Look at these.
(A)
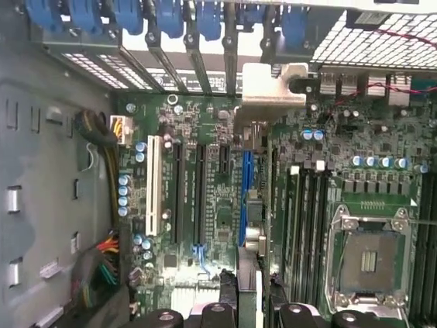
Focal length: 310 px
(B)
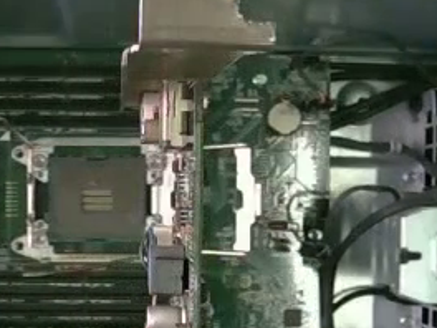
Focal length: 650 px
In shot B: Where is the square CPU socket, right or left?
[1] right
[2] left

2

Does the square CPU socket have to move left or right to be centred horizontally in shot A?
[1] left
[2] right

1

